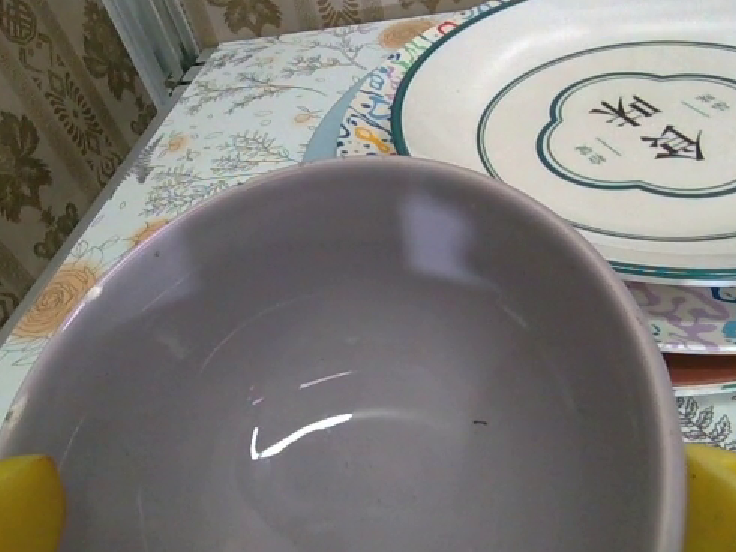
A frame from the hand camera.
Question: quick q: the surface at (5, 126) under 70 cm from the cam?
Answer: Yes.

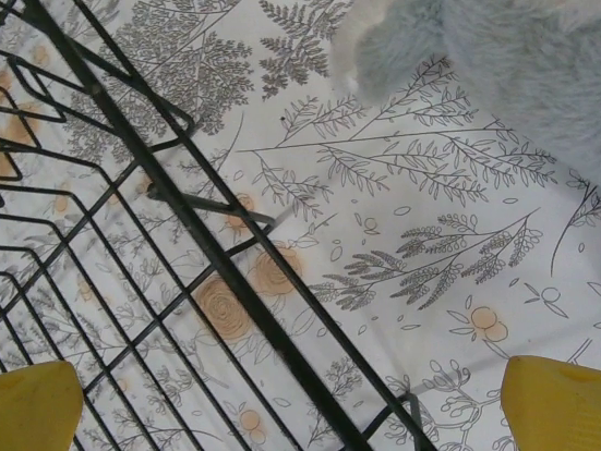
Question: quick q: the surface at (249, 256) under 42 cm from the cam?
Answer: Yes.

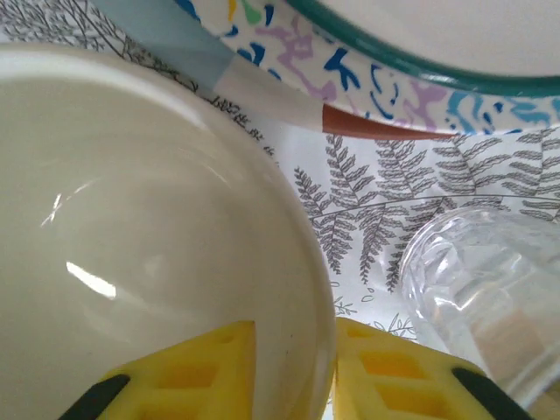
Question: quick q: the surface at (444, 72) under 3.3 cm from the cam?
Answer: No.

